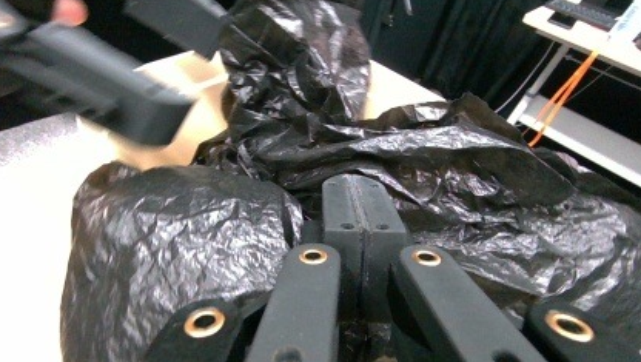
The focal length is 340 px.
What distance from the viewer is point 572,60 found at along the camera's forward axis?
1370 mm

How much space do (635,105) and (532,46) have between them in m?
0.486

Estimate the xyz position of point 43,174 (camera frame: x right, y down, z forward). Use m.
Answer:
(-0.399, -0.009, 0.480)

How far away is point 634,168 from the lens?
54.71 inches

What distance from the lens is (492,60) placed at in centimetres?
180.5

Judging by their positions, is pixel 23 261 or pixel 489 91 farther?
pixel 489 91

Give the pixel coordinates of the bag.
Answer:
(173, 227)

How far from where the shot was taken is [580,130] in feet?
4.786

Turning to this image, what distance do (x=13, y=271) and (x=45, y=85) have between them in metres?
0.422

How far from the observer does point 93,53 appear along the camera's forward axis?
0.084 meters

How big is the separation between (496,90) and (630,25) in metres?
0.757

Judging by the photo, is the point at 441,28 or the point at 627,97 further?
the point at 441,28

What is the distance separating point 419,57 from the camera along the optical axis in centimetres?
190.2

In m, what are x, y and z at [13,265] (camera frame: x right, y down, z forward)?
(-0.357, 0.099, 0.388)

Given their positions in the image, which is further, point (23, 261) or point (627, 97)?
point (627, 97)

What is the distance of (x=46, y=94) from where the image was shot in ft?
0.287

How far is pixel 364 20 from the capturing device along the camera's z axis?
1.382m

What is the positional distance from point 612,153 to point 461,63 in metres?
0.864
